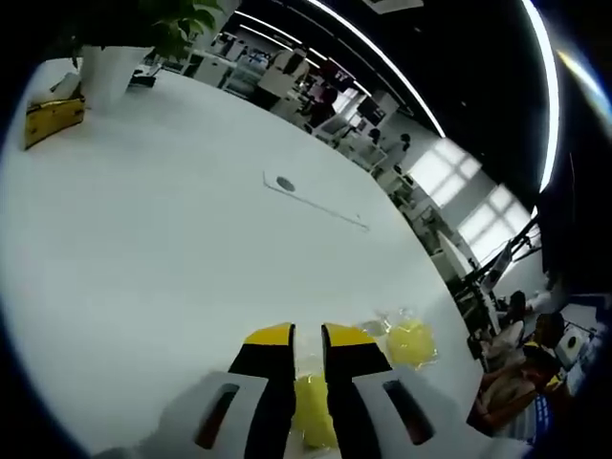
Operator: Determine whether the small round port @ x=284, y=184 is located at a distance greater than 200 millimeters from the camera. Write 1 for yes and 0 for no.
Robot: 1
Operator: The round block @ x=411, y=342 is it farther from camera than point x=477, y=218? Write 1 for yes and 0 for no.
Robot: 0
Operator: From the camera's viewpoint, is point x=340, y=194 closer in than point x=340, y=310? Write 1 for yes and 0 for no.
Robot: 0
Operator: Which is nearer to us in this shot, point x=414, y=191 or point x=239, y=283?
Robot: The closer one is point x=239, y=283.
